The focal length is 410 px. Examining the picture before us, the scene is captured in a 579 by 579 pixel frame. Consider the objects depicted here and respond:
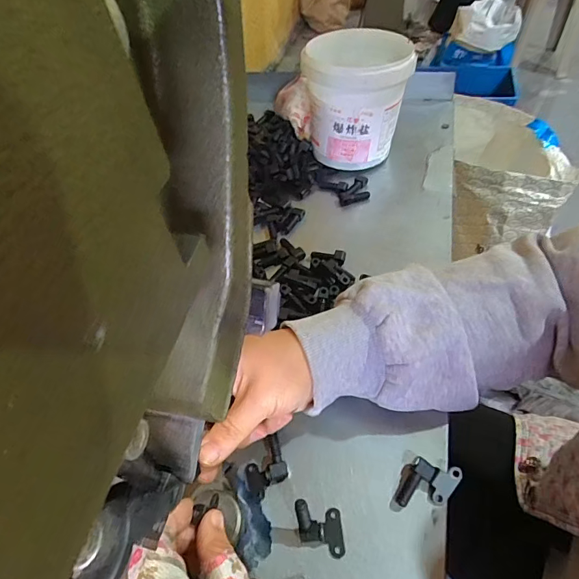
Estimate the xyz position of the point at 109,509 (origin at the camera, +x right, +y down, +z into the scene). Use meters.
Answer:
(-0.052, 0.064, 0.117)

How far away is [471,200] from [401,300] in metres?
0.466

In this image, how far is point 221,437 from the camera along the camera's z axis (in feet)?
0.865

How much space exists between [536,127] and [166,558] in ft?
2.949

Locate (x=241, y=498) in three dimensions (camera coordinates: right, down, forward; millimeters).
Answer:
(-35, 154, 300)

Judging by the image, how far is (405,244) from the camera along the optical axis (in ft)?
1.462

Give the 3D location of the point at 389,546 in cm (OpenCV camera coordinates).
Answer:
(6.8, 17.6, 28.2)

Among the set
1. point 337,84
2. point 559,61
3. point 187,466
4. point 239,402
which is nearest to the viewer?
point 187,466

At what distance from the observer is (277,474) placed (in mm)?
300

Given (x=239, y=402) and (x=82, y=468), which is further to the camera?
(x=239, y=402)

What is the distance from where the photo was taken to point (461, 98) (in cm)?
86.8

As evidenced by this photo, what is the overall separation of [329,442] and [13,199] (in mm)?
303

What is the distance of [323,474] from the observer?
12.20 inches

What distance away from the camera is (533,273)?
0.306m

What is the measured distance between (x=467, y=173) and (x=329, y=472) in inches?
21.16

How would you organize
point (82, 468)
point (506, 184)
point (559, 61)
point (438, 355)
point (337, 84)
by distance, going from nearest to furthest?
point (82, 468), point (438, 355), point (337, 84), point (506, 184), point (559, 61)

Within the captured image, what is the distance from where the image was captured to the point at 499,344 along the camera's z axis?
299 millimetres

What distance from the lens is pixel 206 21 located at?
123 mm

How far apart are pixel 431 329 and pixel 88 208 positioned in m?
0.254

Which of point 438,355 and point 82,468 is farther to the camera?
point 438,355

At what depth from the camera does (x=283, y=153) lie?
53.2 centimetres

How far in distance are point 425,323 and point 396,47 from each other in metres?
0.365

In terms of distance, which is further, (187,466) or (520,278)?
(520,278)
